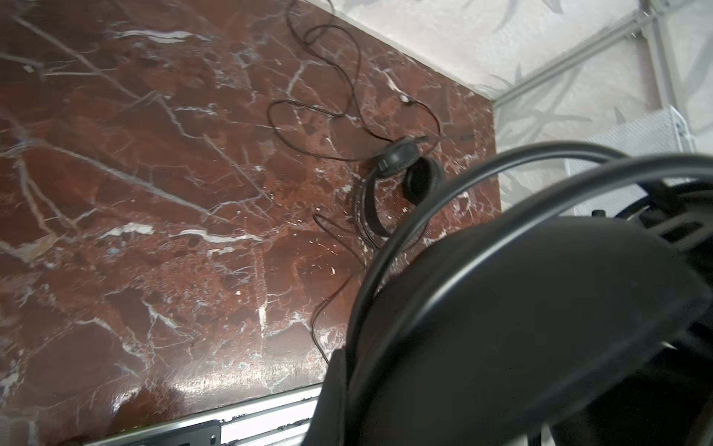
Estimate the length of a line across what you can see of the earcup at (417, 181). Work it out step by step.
Real size ≈ 10.2 cm
Opposite edges: (404, 194), (439, 162)
Apparent size = √((439 − 404)² + (194 − 162)²) = 47 px
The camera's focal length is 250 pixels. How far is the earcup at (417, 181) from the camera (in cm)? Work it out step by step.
Depth = focal length × real size ÷ apparent size = 250 × 10.2 ÷ 47 = 54.3 cm
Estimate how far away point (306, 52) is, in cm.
51.1
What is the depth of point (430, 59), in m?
0.713
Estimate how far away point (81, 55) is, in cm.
33.5
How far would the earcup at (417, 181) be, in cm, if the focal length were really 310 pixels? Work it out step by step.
Depth = focal length × real size ÷ apparent size = 310 × 10.2 ÷ 47 = 67.3 cm
